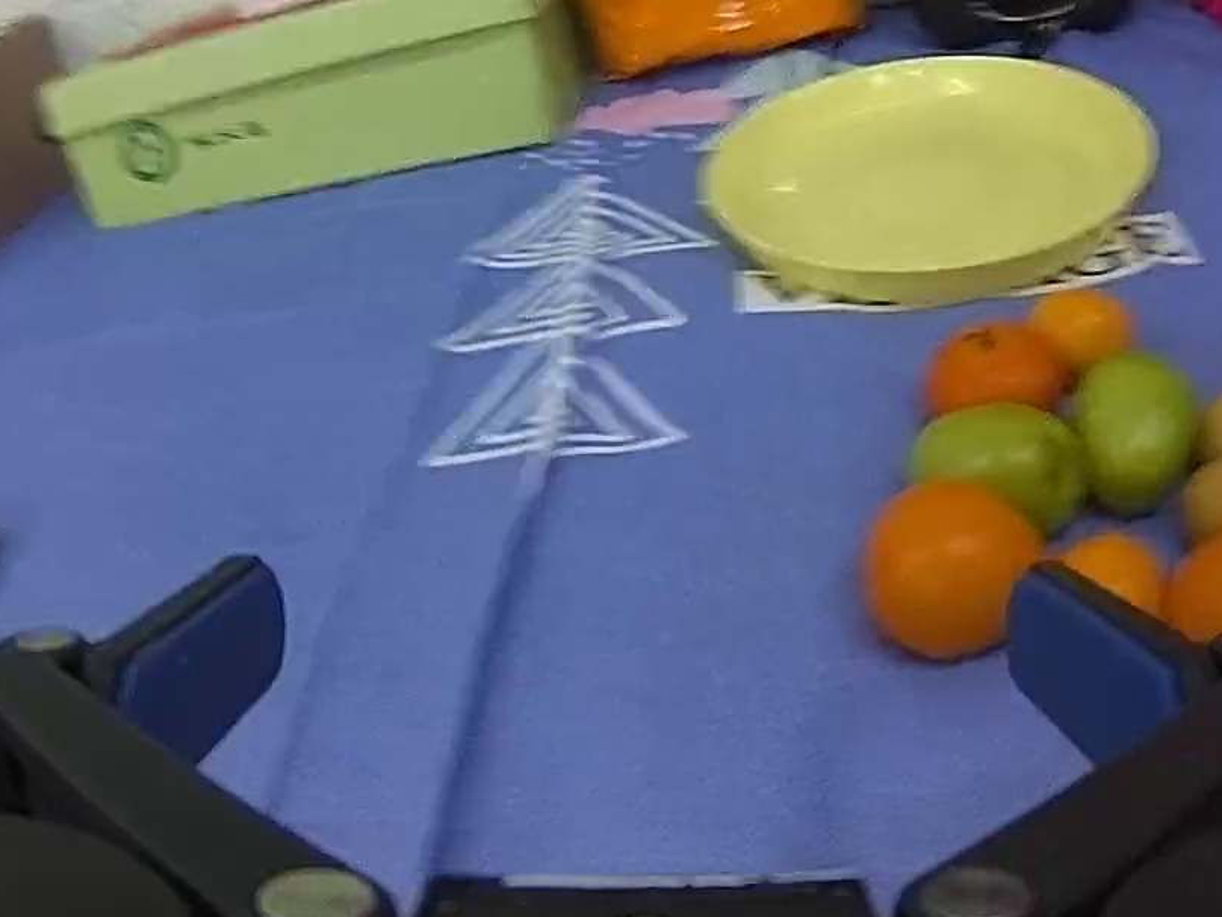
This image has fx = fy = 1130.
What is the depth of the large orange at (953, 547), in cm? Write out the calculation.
Physical span ≈ 4.3 cm
Edge pixels: (905, 648), (983, 486)
Apparent span = sqrt((983 - 905)^2 + (648 - 486)^2) = 180 px
Distance from the camera = focal length * physical span / apparent span = 1130 * 4.3 / 180 = 27.0 cm
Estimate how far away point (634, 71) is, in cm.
60.1
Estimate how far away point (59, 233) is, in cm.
61.2
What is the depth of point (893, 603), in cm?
25.3
